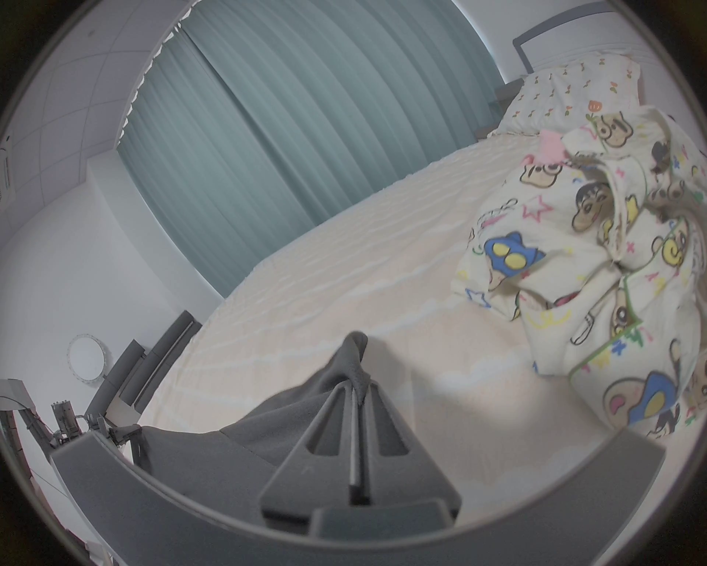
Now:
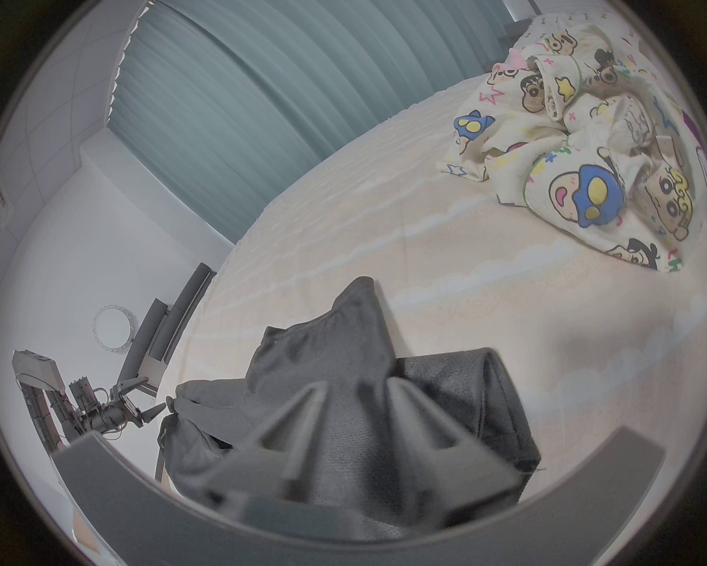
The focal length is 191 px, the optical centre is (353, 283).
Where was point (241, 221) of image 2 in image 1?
[231, 273]
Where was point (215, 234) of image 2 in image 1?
[203, 283]
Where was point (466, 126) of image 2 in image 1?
[505, 258]
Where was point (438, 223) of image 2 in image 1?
[458, 390]
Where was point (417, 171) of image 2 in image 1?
[424, 283]
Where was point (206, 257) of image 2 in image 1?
[191, 305]
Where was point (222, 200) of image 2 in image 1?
[214, 250]
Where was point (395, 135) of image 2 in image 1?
[392, 213]
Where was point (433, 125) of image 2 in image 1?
[435, 209]
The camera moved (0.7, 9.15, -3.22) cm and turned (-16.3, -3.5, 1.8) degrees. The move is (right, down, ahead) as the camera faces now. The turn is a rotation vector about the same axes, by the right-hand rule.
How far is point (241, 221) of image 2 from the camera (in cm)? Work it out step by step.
Match in image 1: (231, 273)
Lens distortion: too large to triangulate
Estimated depth ≈ 195.1 cm
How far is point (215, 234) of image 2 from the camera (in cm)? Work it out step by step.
Match in image 1: (203, 283)
Lens distortion: too large to triangulate
Estimated depth ≈ 205.2 cm
